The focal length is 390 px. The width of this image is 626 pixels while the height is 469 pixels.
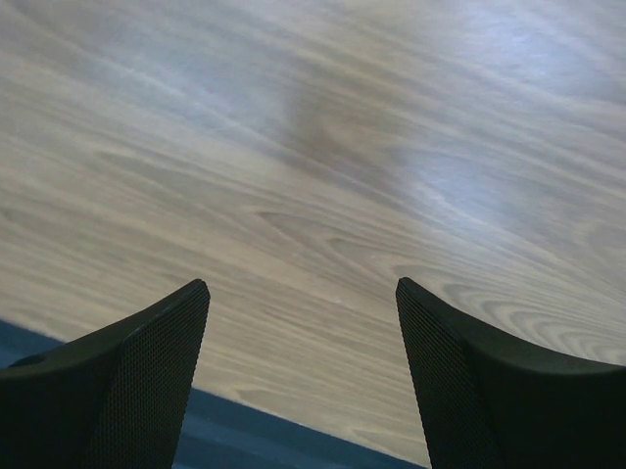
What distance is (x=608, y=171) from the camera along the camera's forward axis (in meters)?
0.20

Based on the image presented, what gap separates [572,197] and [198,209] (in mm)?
215

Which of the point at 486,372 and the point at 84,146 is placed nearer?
the point at 486,372

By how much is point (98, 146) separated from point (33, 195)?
63 millimetres

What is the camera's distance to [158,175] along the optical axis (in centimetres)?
22.9

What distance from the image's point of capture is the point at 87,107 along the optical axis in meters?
0.21

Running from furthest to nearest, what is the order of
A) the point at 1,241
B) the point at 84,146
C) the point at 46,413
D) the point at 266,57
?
the point at 1,241, the point at 84,146, the point at 266,57, the point at 46,413

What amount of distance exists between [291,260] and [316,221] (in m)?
0.03

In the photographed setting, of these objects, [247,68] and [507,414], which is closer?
[507,414]

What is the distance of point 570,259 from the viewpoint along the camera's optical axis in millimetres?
231

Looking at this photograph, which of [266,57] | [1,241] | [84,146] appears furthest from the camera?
[1,241]

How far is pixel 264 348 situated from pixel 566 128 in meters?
0.24

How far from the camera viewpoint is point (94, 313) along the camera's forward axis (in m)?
0.29

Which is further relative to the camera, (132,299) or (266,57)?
(132,299)

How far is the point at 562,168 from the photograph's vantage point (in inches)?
8.01

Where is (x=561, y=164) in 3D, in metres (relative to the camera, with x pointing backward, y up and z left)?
(-0.202, 0.037, -0.131)

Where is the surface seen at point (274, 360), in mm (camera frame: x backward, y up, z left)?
(-301, -99, 30)

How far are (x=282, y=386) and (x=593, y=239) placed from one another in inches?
9.56

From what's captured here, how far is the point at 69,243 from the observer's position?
0.26 m

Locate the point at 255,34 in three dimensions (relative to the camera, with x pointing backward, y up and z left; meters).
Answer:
(-0.186, 0.096, 0.028)

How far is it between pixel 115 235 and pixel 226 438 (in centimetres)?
22.6

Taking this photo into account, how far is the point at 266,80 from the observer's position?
0.642 ft

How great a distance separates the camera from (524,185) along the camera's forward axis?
210mm
